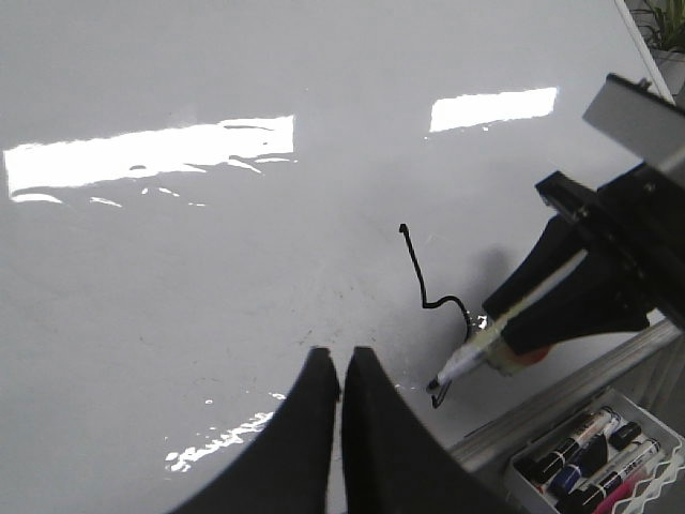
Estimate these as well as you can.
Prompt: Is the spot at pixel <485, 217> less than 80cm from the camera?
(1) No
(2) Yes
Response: (2) Yes

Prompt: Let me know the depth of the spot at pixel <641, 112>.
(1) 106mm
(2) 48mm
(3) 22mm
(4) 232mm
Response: (4) 232mm

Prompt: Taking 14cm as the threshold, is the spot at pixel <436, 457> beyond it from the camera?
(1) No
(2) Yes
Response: (1) No

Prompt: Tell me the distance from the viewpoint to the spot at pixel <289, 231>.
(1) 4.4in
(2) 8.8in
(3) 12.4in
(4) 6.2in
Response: (3) 12.4in

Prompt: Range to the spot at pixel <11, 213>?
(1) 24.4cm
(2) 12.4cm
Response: (1) 24.4cm

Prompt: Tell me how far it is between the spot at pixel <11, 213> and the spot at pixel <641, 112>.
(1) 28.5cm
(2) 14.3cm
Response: (1) 28.5cm

